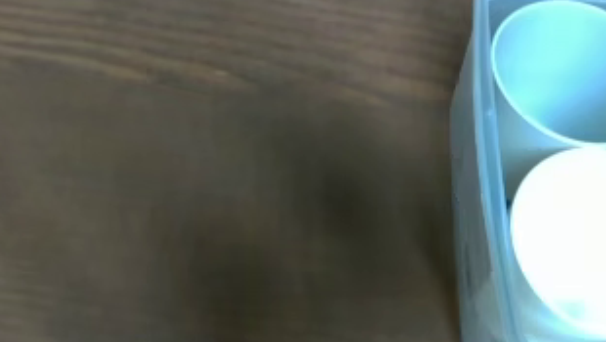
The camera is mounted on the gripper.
> For this image, determine the depth of the spot at (x=32, y=223). Give it in cm.
~32 centimetres
> Say the depth of the spot at (x=214, y=276). Give it in cm.
~31 centimetres
> Between the spot at (x=515, y=286) and the spot at (x=229, y=155), which is nearer the lens?
The spot at (x=515, y=286)
> Can you tell if the spot at (x=2, y=237) is more than 59 centimetres away from the camera? Answer yes or no.
No
> Compute the depth of the spot at (x=364, y=32) in camera coordinates. Give it in cm.
~38 centimetres
